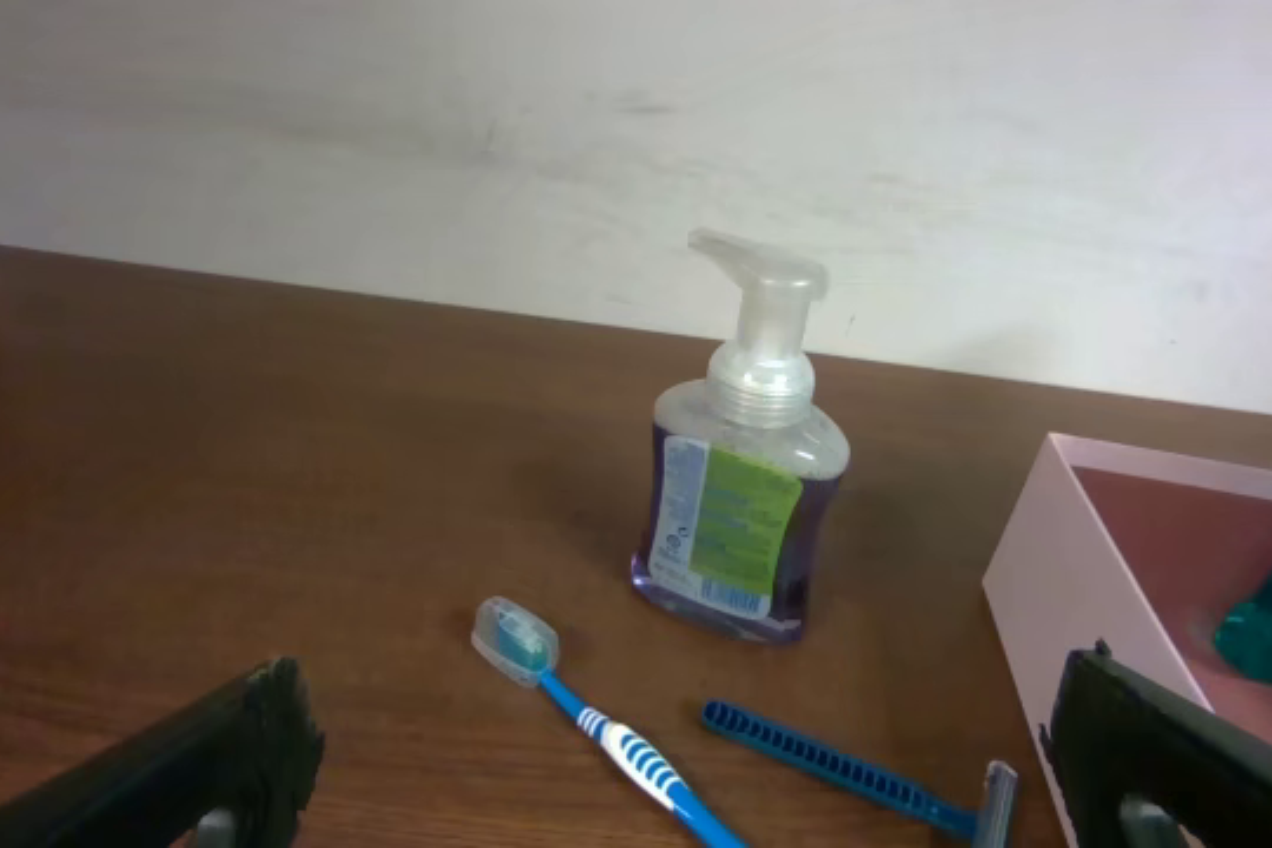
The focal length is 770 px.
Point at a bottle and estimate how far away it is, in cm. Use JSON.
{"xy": [747, 446], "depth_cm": 29.2}
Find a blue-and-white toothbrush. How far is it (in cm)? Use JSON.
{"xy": [517, 646], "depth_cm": 29.9}
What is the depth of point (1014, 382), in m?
0.64
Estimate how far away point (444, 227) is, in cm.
59.2
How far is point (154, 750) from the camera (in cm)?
7.0
